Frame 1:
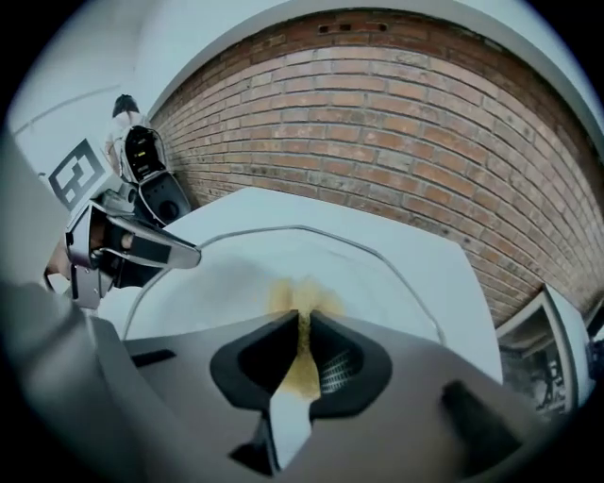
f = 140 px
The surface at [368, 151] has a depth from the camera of 41 cm.
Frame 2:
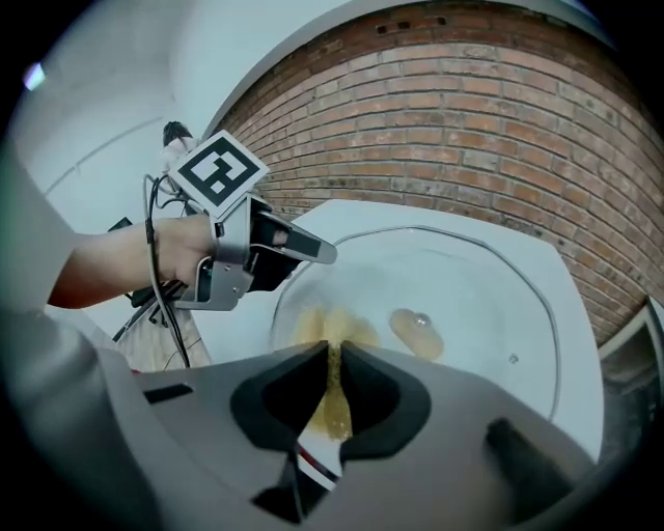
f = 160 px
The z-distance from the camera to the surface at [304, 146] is 68 cm.
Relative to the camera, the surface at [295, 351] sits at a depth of 9 cm.
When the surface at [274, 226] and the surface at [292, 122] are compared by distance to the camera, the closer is the surface at [274, 226].
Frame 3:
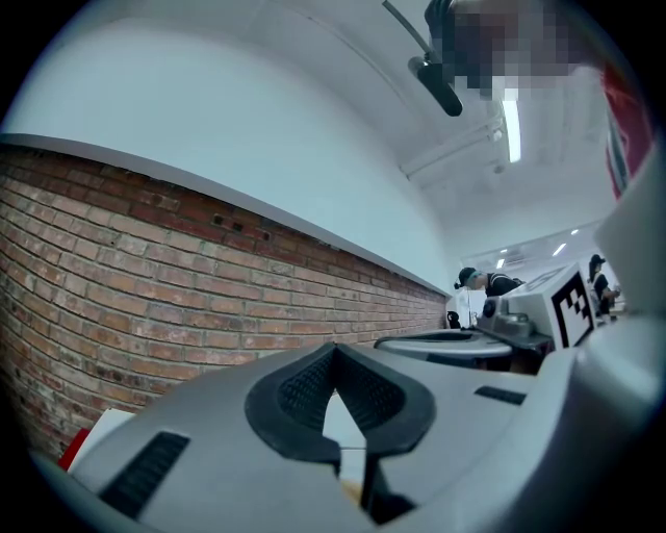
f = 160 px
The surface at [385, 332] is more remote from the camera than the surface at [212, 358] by 66 cm.
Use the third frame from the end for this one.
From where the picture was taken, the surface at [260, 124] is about 51 cm away.
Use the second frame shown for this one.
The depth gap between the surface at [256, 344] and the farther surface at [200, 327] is 4 cm.
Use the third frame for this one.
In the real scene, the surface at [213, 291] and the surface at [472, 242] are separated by 385 cm, point to point.
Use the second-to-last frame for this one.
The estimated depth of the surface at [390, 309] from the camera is 22 cm.
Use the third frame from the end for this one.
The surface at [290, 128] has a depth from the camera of 48 cm.
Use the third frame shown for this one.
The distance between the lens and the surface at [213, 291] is 46 cm.
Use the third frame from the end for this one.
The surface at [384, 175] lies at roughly 42 cm from the camera.
